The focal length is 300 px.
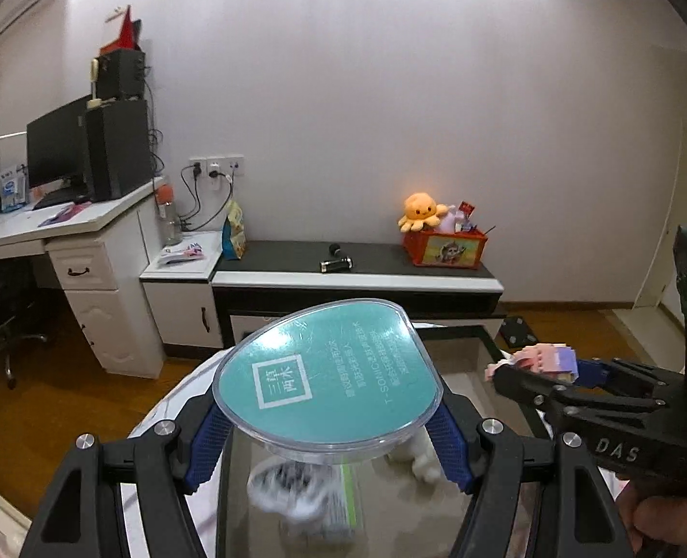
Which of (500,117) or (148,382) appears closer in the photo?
(148,382)

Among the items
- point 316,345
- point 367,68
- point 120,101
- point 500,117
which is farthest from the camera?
point 500,117

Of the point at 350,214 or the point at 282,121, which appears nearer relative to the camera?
the point at 282,121

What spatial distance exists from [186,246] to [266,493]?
46.68 inches

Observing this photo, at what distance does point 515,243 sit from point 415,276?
2.591 ft

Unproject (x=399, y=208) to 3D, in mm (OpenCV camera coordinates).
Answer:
(260, -324, 1330)

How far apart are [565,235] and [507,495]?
202.2 cm

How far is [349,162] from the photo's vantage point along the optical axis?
47.22 inches

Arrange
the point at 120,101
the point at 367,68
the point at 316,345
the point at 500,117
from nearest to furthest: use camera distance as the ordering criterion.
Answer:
the point at 316,345 < the point at 120,101 < the point at 367,68 < the point at 500,117

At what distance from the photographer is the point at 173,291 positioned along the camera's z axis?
3.231 feet

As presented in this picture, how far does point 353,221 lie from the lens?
133.9 centimetres

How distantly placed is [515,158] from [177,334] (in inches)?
70.41

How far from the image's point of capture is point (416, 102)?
42.58 inches

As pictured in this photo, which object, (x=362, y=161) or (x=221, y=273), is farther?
(x=362, y=161)

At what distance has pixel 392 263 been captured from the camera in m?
1.24

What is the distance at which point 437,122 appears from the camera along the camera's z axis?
1.13 meters

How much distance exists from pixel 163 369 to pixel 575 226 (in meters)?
2.43

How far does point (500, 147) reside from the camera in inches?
47.36

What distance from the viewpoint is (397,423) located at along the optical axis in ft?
0.25

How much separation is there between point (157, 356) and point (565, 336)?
231.7 cm

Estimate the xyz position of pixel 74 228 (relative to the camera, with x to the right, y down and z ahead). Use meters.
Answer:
(-0.845, -0.171, 0.642)

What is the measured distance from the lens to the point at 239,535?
153 millimetres

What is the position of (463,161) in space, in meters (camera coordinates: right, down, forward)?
(0.561, -0.547, 1.234)
